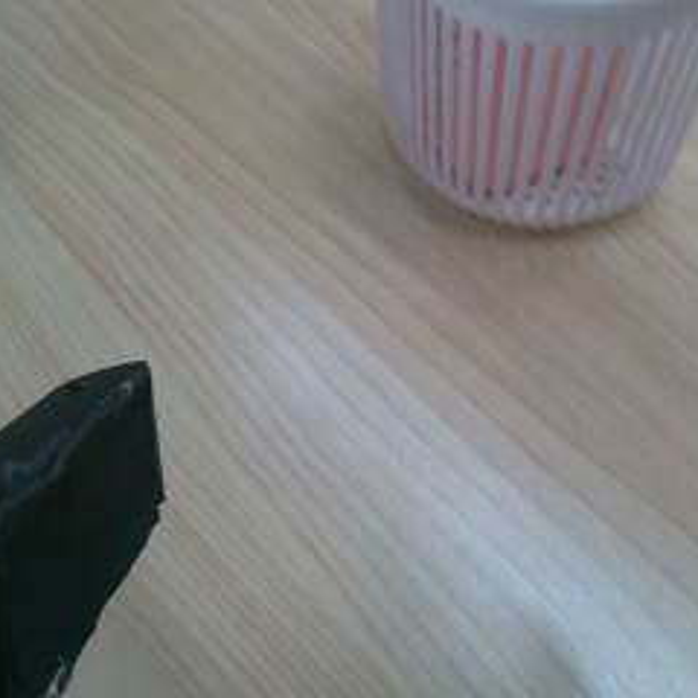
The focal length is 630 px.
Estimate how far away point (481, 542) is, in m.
0.17
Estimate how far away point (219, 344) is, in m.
0.21
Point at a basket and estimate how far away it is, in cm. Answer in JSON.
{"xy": [556, 100], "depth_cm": 17.7}
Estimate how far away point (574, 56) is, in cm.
16.2
